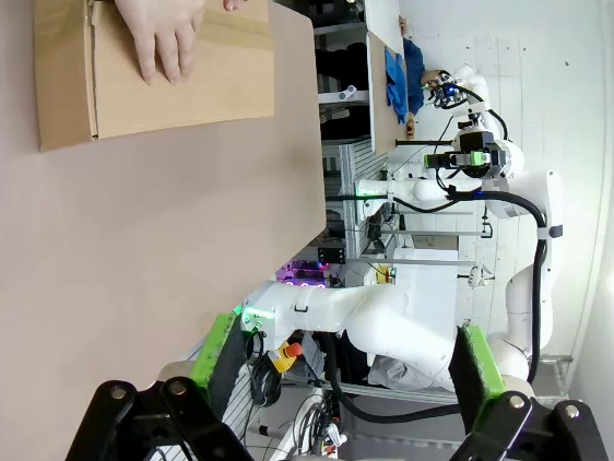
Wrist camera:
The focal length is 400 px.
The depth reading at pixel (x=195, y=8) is 0.321 m.
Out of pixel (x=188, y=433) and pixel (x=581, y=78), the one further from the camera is pixel (x=581, y=78).
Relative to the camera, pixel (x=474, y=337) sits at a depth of 0.119 m.
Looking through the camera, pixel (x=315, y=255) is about 2.290 m away.
